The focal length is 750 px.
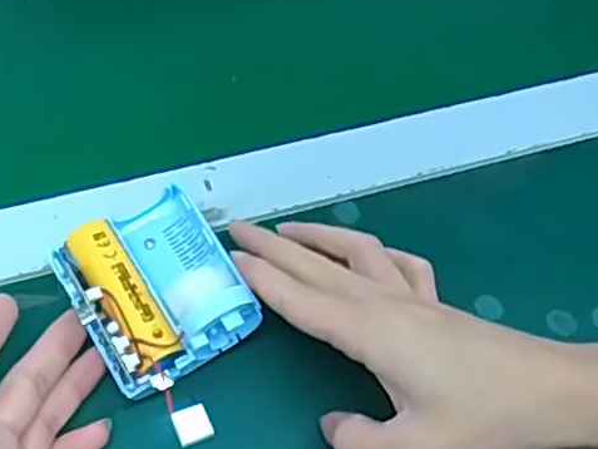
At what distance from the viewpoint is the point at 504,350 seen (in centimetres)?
28.1

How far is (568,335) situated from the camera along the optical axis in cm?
36.6

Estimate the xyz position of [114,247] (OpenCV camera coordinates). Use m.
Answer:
(-0.081, 0.010, 0.324)

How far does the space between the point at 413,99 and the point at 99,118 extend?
59.3 cm

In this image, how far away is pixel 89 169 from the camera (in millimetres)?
1434

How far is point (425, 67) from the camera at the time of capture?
54.21 inches

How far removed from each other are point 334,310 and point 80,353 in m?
0.112

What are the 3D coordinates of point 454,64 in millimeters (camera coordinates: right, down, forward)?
(272, -283, 1360)

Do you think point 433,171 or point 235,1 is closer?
point 433,171

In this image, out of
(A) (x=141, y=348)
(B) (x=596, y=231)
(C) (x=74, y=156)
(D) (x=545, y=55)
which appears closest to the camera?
(A) (x=141, y=348)

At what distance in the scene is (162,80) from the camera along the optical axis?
1419mm

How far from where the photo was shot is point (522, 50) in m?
1.310

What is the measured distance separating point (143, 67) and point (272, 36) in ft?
0.827

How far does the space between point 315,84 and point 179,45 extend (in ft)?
0.879

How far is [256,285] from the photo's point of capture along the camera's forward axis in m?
0.321

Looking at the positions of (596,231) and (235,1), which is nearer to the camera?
(596,231)

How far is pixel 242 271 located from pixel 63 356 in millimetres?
85

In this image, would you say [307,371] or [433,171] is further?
[433,171]

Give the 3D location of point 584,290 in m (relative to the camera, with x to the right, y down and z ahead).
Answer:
(0.140, 0.033, 0.383)

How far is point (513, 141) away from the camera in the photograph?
0.430 m

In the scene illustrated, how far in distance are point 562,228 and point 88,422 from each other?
0.845 feet

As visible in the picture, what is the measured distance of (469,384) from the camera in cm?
27.4

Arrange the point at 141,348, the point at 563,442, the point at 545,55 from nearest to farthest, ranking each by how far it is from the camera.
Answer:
the point at 563,442, the point at 141,348, the point at 545,55
